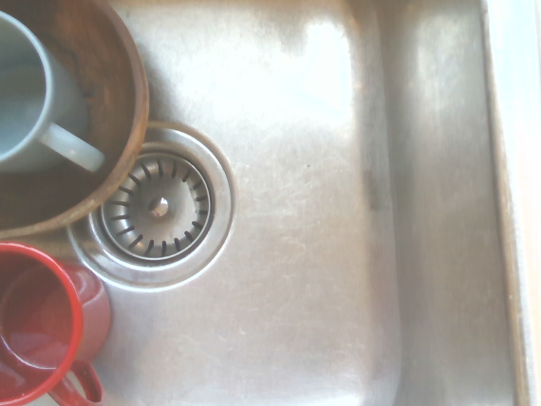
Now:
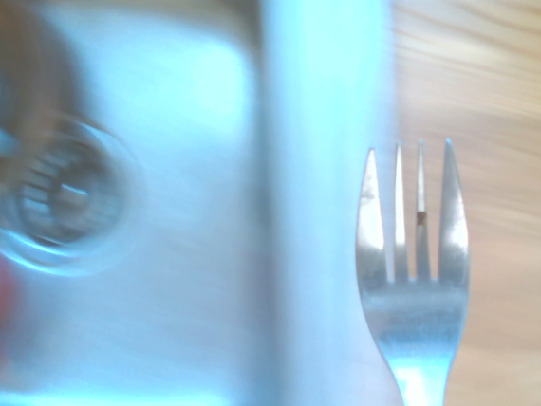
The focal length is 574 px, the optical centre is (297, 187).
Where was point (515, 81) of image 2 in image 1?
out of view
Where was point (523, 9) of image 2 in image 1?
out of view
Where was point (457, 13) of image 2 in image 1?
out of view
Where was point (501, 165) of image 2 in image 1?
out of view
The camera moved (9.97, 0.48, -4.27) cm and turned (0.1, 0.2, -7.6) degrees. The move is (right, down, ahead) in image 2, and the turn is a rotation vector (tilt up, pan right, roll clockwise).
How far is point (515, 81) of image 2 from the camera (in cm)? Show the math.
Same point in image 1: out of view, so can't triangulate
Estimated depth ≈ 25.3 cm
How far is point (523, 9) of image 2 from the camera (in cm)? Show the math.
Same point in image 1: out of view, so can't triangulate
Estimated depth ≈ 25.7 cm
